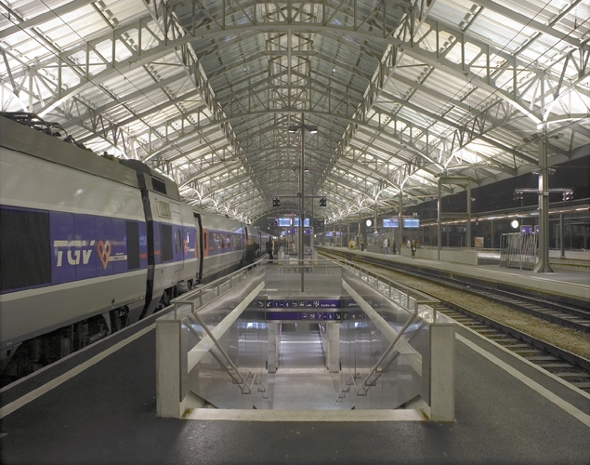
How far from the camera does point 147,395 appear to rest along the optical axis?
17.7 feet

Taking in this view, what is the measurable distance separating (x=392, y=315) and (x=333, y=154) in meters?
33.1

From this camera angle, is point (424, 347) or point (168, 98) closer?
point (424, 347)

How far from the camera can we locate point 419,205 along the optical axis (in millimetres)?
60250

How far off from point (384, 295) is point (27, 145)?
630 cm

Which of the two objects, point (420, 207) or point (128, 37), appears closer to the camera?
point (128, 37)

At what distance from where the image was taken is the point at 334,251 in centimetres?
6700

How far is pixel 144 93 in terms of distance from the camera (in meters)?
22.8

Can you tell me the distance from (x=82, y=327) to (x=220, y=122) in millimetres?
21770

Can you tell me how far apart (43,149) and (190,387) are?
154 inches

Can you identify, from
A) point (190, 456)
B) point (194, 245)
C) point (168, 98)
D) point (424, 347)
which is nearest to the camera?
point (190, 456)

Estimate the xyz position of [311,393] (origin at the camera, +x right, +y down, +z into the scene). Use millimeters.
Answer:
(671, 6468, 18281)

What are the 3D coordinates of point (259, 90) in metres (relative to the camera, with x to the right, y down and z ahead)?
(-2.28, -9.13, 29.36)

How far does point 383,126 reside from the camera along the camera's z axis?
32938mm

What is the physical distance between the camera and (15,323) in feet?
17.9

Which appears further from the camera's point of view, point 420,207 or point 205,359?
point 420,207

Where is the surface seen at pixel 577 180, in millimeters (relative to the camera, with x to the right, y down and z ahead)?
(18046, -3295, 29109)

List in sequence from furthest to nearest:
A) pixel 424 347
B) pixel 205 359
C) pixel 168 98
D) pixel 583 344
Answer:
pixel 168 98
pixel 583 344
pixel 205 359
pixel 424 347

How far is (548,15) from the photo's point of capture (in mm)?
16109

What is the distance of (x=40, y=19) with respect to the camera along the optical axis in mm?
13992

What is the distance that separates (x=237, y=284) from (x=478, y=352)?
5193 mm

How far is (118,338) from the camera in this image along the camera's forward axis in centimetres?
803

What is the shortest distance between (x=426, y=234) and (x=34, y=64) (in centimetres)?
5700
